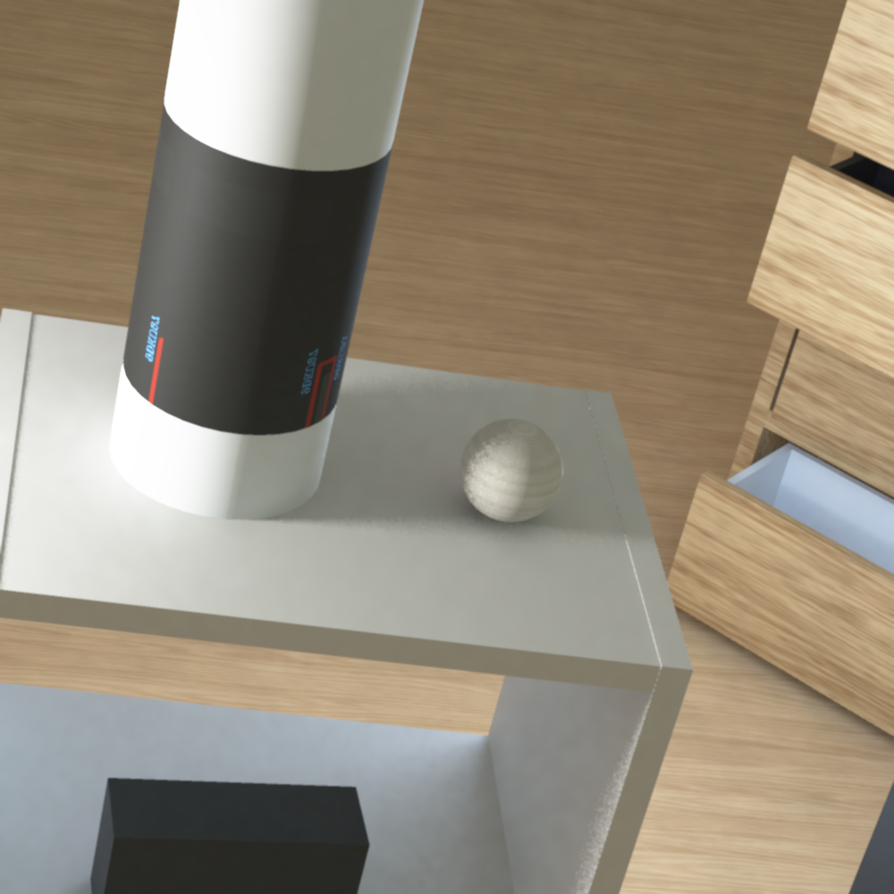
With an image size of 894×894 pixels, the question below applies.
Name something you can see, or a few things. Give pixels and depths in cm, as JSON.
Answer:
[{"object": "ball", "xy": [511, 470], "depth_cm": 92.9}]

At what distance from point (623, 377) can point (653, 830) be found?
29.37 inches

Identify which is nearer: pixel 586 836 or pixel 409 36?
pixel 409 36

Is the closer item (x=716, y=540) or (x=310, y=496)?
(x=310, y=496)

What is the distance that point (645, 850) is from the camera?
5.891 ft

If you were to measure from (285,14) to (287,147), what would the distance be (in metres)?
0.050

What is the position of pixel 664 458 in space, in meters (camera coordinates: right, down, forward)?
(0.221, 0.011, 2.331)

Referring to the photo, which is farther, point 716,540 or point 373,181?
point 716,540

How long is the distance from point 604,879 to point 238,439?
0.783 feet

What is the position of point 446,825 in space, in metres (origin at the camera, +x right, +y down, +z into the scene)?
(0.000, 0.183, 1.105)

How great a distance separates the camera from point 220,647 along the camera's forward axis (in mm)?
1903

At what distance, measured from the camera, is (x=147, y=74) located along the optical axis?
2883 millimetres

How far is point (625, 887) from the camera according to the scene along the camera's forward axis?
1754 mm

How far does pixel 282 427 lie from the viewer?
2.948 ft

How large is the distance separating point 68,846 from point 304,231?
34.2cm

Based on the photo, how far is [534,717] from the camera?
1.081 metres

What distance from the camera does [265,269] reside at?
2.809ft

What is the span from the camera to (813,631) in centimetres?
198.2
